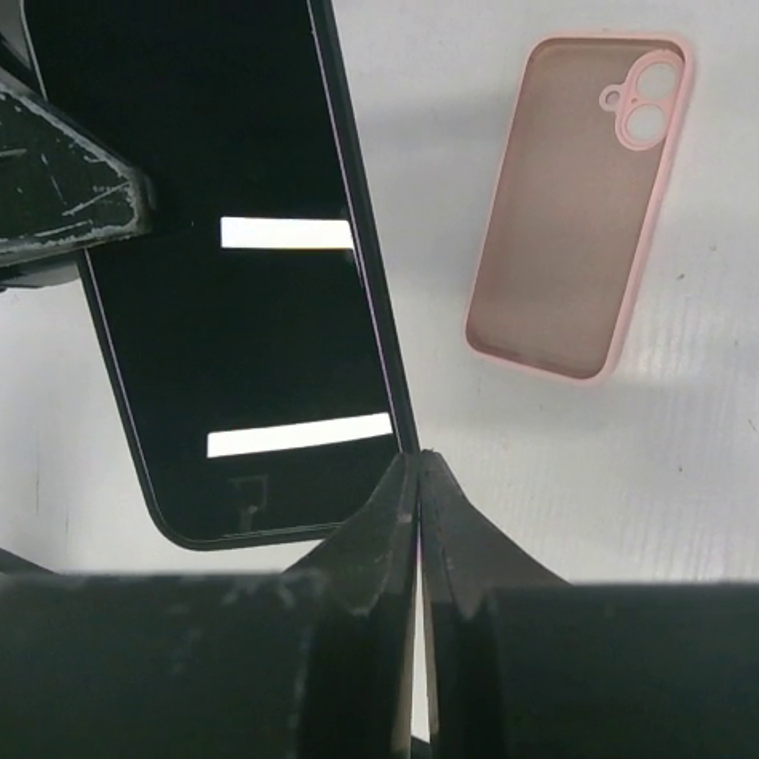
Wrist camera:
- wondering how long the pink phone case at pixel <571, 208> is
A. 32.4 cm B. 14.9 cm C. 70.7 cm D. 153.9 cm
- B
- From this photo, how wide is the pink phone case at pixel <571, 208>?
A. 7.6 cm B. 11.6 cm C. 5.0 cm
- A
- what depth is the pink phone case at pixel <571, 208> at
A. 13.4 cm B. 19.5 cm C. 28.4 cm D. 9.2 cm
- C
